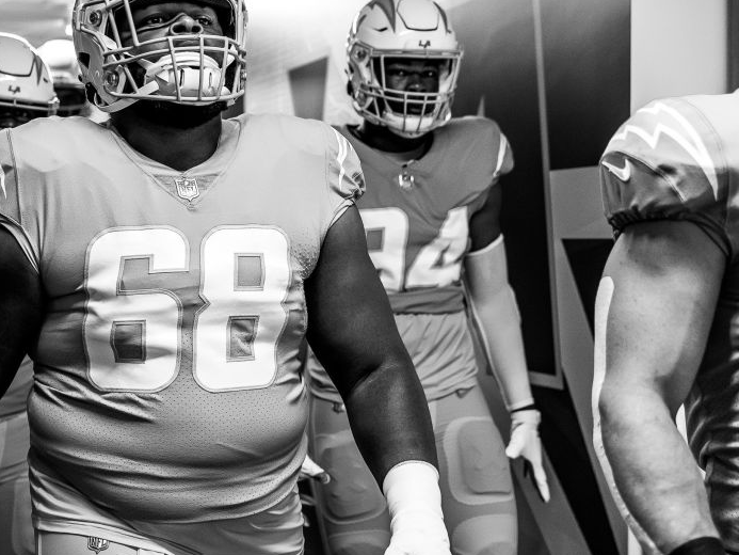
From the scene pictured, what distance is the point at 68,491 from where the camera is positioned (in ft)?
5.13

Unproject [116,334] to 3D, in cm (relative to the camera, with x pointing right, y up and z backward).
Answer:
(-31, -7, -152)

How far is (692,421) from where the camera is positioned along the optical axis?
1.45 m

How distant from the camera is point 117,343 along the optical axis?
153 cm

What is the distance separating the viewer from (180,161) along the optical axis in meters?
1.63

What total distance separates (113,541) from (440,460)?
4.25 feet

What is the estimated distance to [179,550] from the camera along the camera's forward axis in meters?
1.55

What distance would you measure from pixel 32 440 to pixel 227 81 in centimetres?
56

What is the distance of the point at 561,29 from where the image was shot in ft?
10.8

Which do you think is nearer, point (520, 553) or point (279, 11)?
point (520, 553)

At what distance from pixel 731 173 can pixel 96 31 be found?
882 millimetres

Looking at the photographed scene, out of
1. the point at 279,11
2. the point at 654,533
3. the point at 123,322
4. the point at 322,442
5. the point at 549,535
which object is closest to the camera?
the point at 654,533

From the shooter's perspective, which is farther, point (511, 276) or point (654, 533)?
point (511, 276)

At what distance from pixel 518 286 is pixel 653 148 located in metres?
2.23

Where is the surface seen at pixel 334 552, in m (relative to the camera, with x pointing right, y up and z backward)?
(-0.08, -0.61, -2.73)

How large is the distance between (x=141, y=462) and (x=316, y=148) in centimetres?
48

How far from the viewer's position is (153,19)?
169 cm

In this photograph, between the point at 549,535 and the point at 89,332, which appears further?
the point at 549,535

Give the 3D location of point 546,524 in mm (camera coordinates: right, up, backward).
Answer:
(483, -676, -3410)

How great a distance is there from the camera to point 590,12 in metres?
3.14

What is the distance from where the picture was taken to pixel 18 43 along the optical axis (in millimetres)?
2873

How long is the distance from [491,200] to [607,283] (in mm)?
1563

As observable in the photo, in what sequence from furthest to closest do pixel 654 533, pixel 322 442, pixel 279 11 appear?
pixel 279 11
pixel 322 442
pixel 654 533
